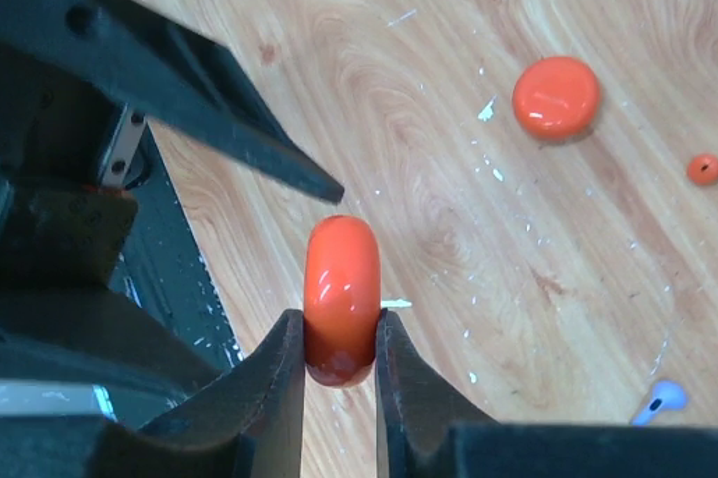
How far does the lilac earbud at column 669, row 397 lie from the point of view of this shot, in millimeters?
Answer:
282 mm.
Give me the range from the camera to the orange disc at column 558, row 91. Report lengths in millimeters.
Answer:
312 mm.
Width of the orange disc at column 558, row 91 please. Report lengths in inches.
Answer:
1.9 in.
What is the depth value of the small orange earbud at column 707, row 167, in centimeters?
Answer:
29.2 cm.
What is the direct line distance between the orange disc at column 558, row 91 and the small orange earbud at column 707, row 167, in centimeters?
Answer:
9.0 cm.
